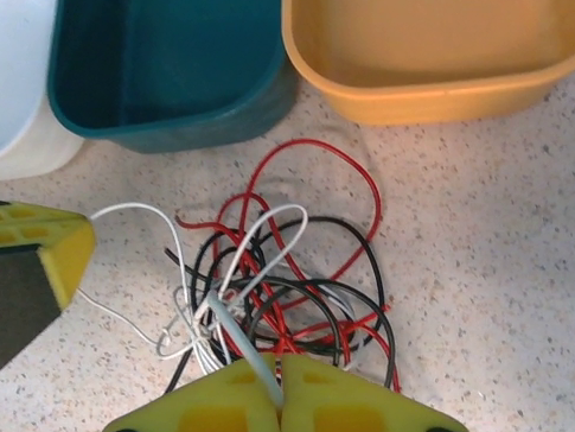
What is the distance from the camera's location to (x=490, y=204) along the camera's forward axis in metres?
0.268

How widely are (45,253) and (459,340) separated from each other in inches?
8.28

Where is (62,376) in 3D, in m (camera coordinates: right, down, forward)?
(-0.155, 0.111, 0.315)

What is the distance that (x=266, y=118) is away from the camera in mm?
284

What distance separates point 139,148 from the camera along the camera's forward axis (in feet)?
1.021

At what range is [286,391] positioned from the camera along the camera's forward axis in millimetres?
75

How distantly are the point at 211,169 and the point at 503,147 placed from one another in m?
0.186

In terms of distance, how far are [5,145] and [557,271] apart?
1.108 ft

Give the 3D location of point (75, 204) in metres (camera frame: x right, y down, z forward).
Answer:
(-0.161, -0.009, 0.347)

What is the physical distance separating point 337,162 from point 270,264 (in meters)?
0.078

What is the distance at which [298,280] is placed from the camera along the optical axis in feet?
0.922

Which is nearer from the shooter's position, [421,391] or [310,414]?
[310,414]

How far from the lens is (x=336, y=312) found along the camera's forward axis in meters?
0.276

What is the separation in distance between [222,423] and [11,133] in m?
0.392

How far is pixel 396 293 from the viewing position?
0.886 ft

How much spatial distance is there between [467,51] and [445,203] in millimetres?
97

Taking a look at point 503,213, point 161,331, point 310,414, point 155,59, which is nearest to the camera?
point 310,414

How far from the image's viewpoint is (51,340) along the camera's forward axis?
0.324 meters

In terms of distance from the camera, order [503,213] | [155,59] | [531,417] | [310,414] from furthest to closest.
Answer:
[155,59]
[503,213]
[531,417]
[310,414]

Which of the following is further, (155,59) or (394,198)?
(155,59)

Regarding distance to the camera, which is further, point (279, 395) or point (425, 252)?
point (425, 252)

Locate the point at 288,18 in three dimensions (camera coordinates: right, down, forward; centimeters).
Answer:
(0.1, -10.7, 25.0)

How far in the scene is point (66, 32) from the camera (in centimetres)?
30.8
